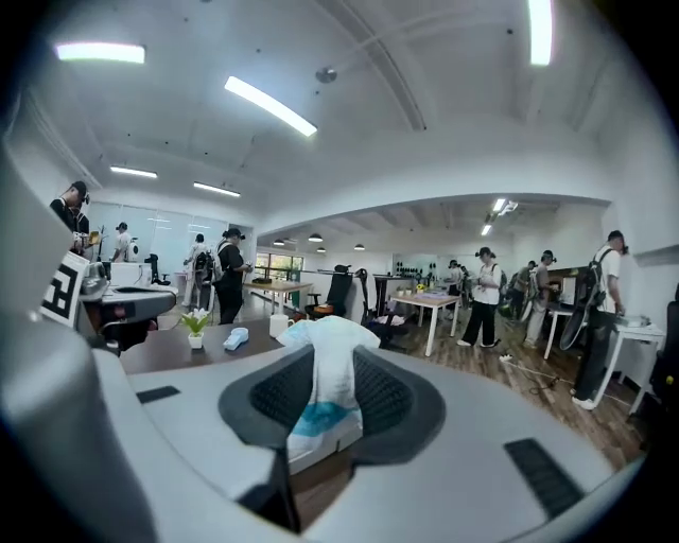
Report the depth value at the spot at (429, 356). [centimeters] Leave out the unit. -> 189.6
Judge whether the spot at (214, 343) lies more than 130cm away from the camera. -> No.
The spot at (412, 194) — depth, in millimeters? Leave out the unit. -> 2112
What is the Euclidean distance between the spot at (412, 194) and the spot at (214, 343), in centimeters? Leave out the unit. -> 264.0
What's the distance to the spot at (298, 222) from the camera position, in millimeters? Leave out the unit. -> 3819
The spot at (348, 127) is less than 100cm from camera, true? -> No.
